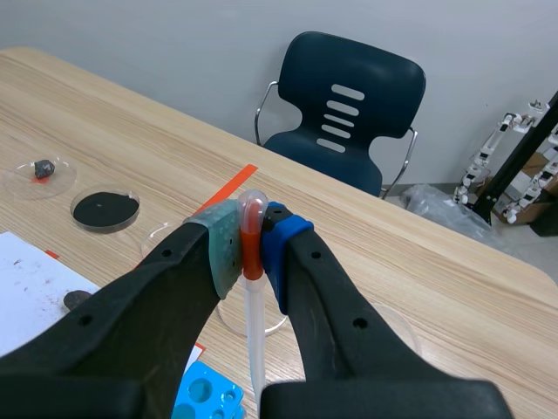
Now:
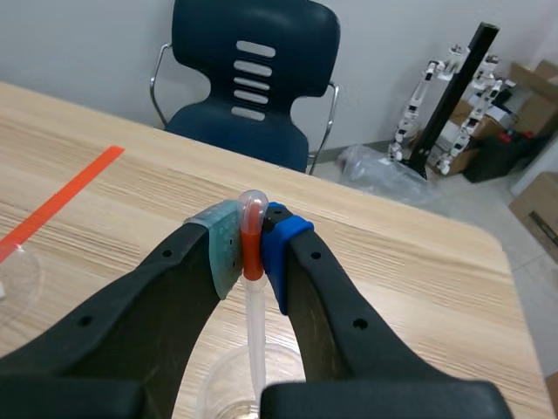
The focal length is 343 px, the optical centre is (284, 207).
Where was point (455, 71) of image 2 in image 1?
[532, 124]
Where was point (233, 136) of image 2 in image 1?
[317, 163]
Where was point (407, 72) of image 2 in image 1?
[482, 122]
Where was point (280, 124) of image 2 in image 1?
[358, 157]
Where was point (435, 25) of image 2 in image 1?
[516, 81]
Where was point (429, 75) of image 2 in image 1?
[504, 126]
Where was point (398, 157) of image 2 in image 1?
[464, 200]
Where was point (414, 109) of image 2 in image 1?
[485, 156]
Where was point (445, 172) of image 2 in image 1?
[511, 221]
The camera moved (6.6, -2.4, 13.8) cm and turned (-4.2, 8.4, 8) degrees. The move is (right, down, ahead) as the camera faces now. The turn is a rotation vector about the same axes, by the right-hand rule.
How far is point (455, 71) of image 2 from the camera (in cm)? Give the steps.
Match in image 1: (532, 124)
Lens distortion: small
With the camera's turn undone = (532, 124) rotated by (4.2, -8.4, -8) degrees = (453, 77)
Disparity in y = 77 - 71 = 6 px, too small to triangulate
Estimated depth ≈ 140.2 cm
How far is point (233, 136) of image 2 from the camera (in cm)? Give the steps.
Match in image 1: (317, 163)
Lens distortion: small
With the camera's turn undone = (317, 163) rotated by (4.2, -8.4, -8) degrees = (259, 137)
Disparity in x = 259 - 233 = 26 px
Pixels from centre = 259 - 284 = -25 px
Depth = (focal length · move right - pixels from centre · move ahead) / disparity = (343 · 6.6 - (-25) · 13.8) / 26 = (2263.8 - (-345)) / 26 = 2608.8 / 26 = 100.3 cm
